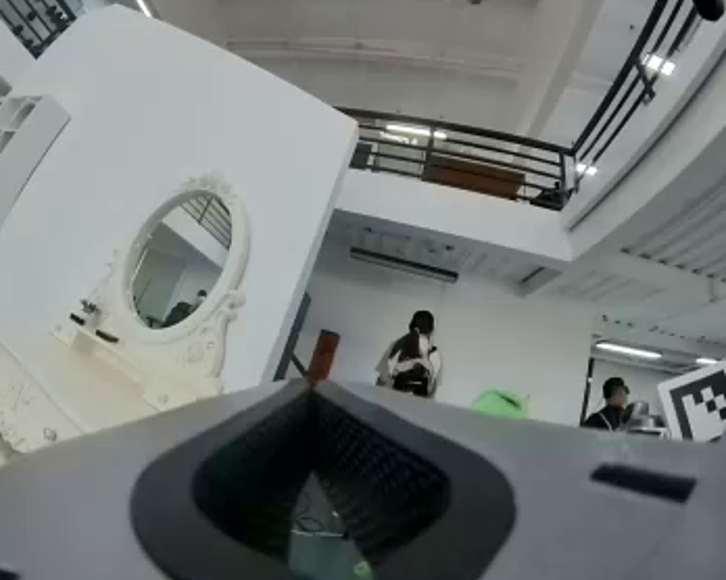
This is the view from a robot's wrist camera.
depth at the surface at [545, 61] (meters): 3.70
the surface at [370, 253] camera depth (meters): 3.64
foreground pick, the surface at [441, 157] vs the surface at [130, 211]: surface at [130, 211]
